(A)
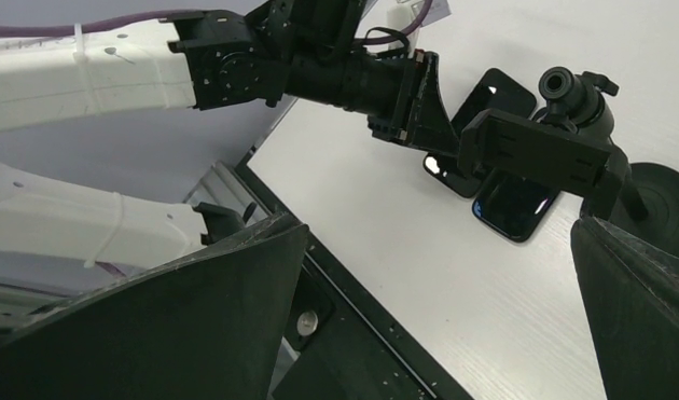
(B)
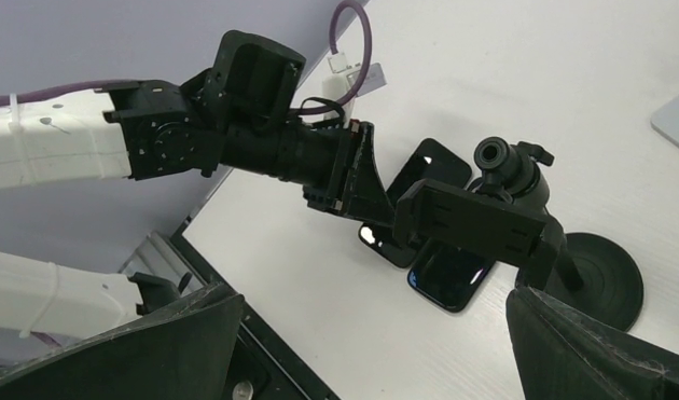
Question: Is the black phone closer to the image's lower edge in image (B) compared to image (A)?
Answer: yes

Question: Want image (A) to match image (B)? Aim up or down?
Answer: up

